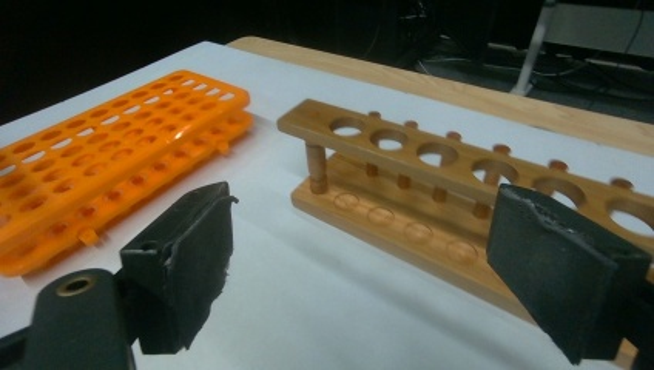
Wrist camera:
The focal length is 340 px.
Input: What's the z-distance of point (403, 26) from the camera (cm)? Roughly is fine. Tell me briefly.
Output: From the lens, point (403, 26) is about 164 cm away.
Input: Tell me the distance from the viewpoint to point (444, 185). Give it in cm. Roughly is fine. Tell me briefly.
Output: The distance between the lens and point (444, 185) is 18 cm.
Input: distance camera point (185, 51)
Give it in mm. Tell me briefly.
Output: Point (185, 51) appears at a camera distance of 572 mm.
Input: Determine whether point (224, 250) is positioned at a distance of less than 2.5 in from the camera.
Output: No.
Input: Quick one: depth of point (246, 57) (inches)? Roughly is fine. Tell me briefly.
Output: In this image, the depth of point (246, 57) is roughly 21 in.
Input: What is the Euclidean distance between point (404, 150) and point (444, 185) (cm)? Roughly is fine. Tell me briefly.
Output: The segment joining point (404, 150) and point (444, 185) has a length of 3 cm.
